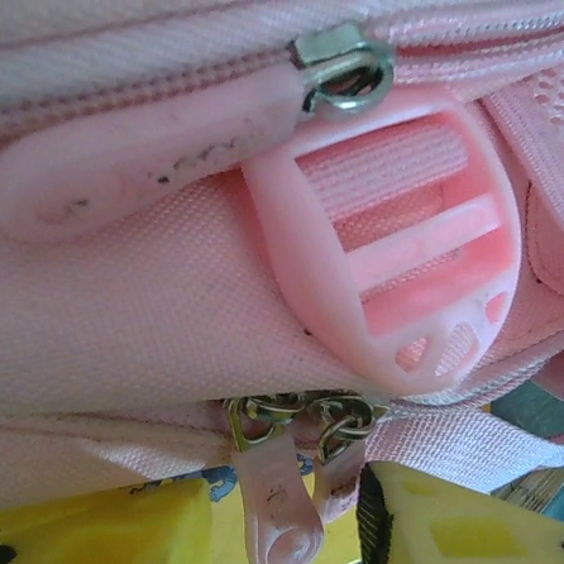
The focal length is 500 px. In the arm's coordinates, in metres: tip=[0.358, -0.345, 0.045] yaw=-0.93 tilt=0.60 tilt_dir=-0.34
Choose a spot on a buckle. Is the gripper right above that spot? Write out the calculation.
Buckle: pixel (400, 242)
Going straight down, the gripper lands at: (285, 488)
Offset right in the image: about 0.003 m
Offset up in the image: about 0.045 m
Image right, in the arm's axes = (cos(yaw), sin(yaw)) = (cos(-0.93), sin(-0.93)) = (0.598, -0.802)
Image up, in the arm's axes = (-sin(yaw), cos(yaw)) = (0.802, 0.598)
Move = offset right * image right + offset up * image up = 0.003 * (0.598, -0.802) + 0.045 * (0.802, 0.598) = (0.038, 0.025) m
Target = tip + move = (0.358, -0.345) + (0.038, 0.025) = (0.396, -0.320) m
Length of the move = sqrt(0.038^2 + 0.025^2) = 0.045 m
Lined up (within 0.02 m)? 0.045 >= 0.02, so no
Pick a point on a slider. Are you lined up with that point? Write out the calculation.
Slider: pixel (343, 63)
Going straight down, the gripper lands at: (285, 488)
Offset right in the image: about -0.007 m (measured in the arm's xy plane; from this camera angle, the point appears right of the landing spot)
Offset up in the image: about 0.065 m
Image right, in the arm's axes = (cos(yaw), sin(yaw)) = (cos(-0.93), sin(-0.93)) = (0.598, -0.802)
Image up, in the arm's axes = (-sin(yaw), cos(yaw)) = (0.802, 0.598)
Move = offset right * image right + offset up * image up = -0.007 * (0.598, -0.802) + 0.065 * (0.802, 0.598) = (0.048, 0.044) m
Target = tip + move = (0.358, -0.345) + (0.048, 0.044) = (0.406, -0.301) m
Length of the move = sqrt(0.048^2 + 0.044^2) = 0.065 m
Lined up (within 0.02 m)? 0.065 >= 0.02, so no
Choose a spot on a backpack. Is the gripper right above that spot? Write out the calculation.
Backpack: pixel (72, 342)
Going straight down, the gripper lands at: (285, 488)
Offset right in the image: about -0.036 m
Offset up in the image: about 0.035 m
Image right, in the arm's axes = (cos(yaw), sin(yaw)) = (cos(-0.93), sin(-0.93)) = (0.598, -0.802)
Image up, in the arm's axes = (-sin(yaw), cos(yaw)) = (0.802, 0.598)
Move = offset right * image right + offset up * image up = -0.036 * (0.598, -0.802) + 0.035 * (0.802, 0.598) = (0.007, 0.050) m
Target = tip + move = (0.358, -0.345) + (0.007, 0.050) = (0.365, -0.295) m
Length of the move = sqrt(0.007^2 + 0.050^2) = 0.050 m
Lined up (within 0.02 m)? 0.050 >= 0.02, so no
